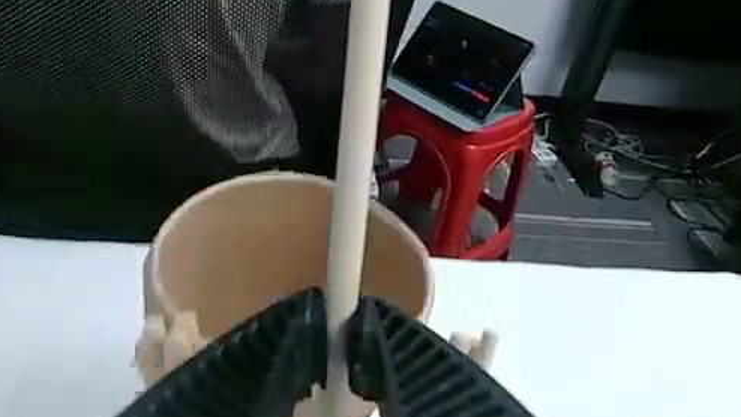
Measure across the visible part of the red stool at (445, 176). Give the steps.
True size ≈ 31.5 cm
Endpoints: (389, 173), (523, 181)
Size in pixels = √((523 − 389)² + (181 − 173)²) = 134 px
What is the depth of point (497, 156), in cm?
132.4
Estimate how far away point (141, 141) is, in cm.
62.8
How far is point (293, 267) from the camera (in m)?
0.230
